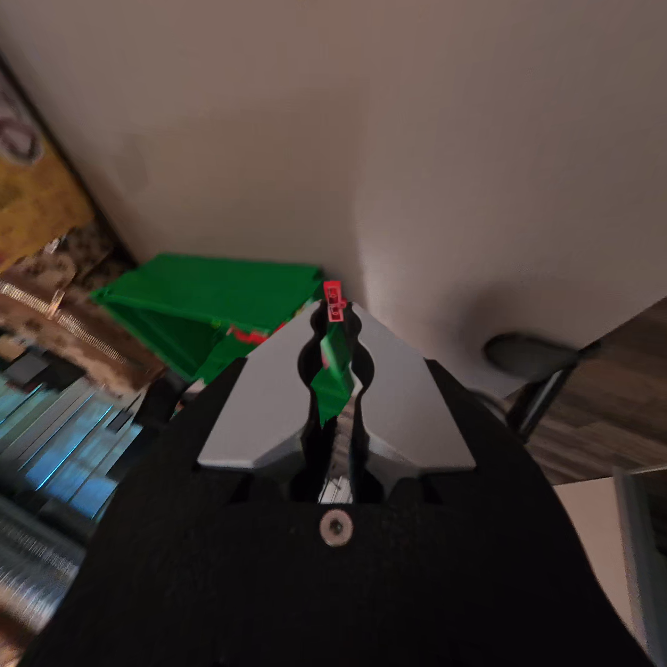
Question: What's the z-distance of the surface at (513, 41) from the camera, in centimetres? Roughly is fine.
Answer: Its depth is about 13 centimetres.

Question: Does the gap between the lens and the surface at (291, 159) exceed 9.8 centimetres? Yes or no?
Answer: Yes.

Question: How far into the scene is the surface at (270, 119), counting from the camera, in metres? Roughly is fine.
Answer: I'd estimate 0.20 metres.

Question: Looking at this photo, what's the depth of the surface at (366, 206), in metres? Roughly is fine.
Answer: Approximately 0.22 metres.

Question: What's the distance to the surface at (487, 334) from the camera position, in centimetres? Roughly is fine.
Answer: The depth is 28 centimetres.

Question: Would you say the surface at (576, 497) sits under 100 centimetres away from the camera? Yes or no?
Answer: No.

